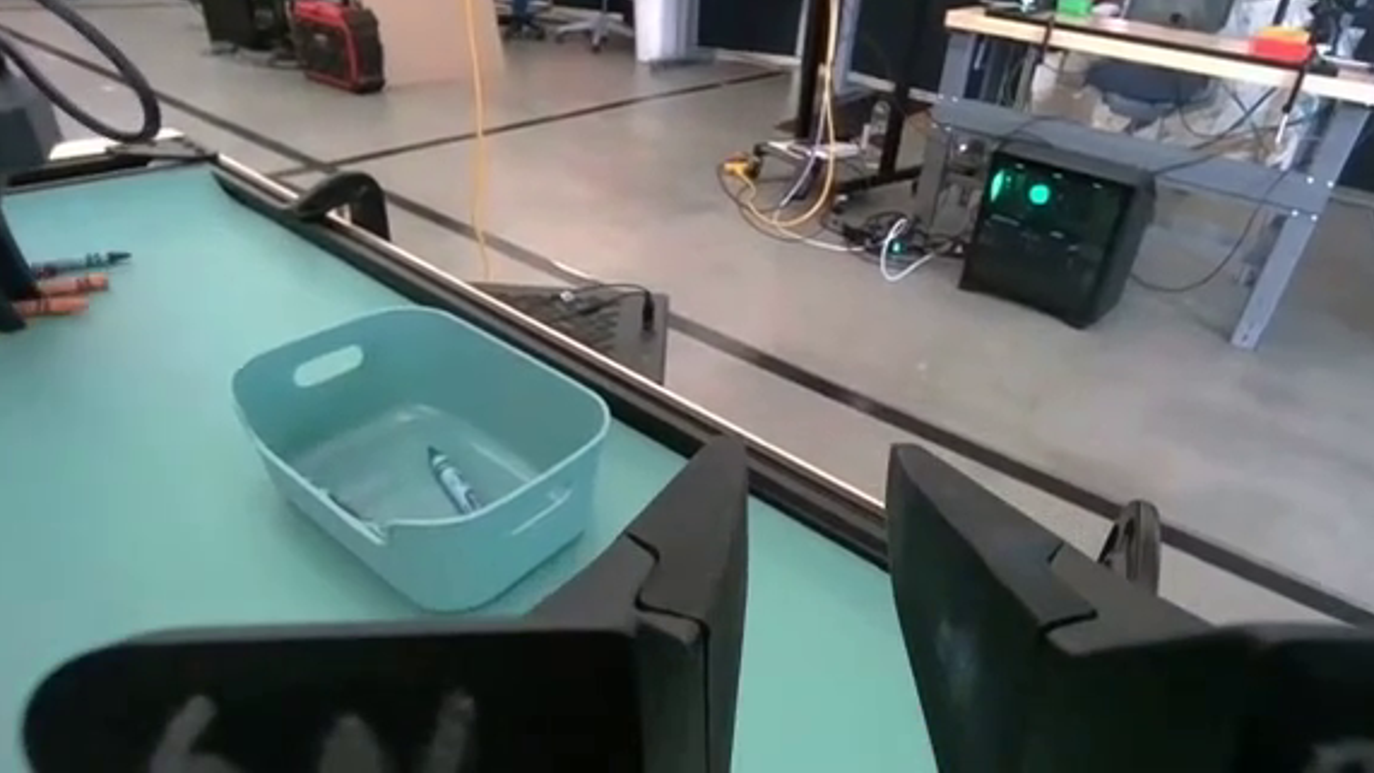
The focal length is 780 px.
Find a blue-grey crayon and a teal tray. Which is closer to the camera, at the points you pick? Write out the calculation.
Blue-grey crayon: at (451, 482), depth ~ 36.3 cm
Teal tray: at (398, 408), depth ~ 40.1 cm
Comparison: 36.3 < 40.1
Closer: blue-grey crayon
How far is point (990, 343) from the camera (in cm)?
224.4
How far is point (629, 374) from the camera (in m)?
0.441
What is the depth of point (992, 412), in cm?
193.9
